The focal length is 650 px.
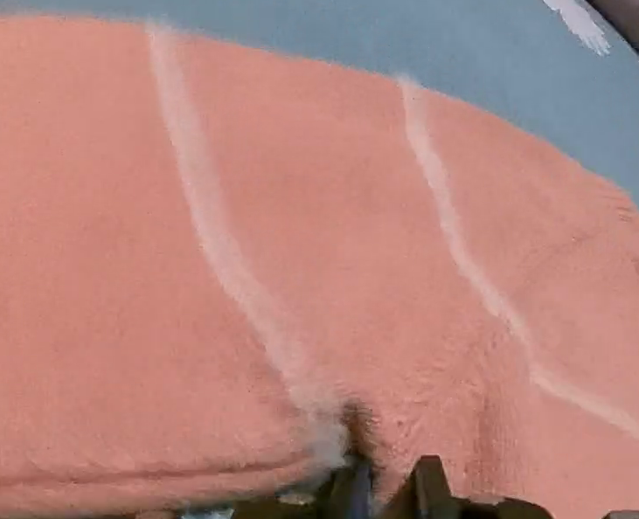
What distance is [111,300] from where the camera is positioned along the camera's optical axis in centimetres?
13.0

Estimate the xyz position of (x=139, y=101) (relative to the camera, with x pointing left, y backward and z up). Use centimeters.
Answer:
(4.8, -16.4, 4.2)

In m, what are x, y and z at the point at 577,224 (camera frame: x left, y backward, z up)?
(-0.120, -0.290, 0.018)

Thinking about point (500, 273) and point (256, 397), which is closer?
point (256, 397)

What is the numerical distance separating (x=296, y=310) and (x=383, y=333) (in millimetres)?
27

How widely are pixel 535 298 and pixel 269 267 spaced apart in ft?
0.382

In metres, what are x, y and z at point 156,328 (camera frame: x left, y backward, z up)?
(0.034, -0.133, -0.014)

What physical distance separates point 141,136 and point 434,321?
0.317 feet

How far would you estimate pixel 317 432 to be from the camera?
0.466 ft

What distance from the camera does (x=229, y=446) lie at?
12.9cm

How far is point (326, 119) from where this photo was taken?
213mm

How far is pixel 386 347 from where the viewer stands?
0.170 meters

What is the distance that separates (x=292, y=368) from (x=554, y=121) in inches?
10.92

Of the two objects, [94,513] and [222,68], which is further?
[222,68]

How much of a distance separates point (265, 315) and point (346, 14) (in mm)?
181

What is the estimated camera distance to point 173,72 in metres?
0.181

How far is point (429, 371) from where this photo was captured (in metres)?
0.172

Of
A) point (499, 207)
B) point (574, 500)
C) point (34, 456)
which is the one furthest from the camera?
point (499, 207)

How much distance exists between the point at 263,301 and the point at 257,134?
5.7 centimetres

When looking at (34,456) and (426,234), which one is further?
(426,234)

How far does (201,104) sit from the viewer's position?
180mm

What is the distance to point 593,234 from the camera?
296 mm

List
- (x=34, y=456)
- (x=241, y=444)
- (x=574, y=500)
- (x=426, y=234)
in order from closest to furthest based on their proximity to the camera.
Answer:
(x=34, y=456) < (x=241, y=444) < (x=574, y=500) < (x=426, y=234)
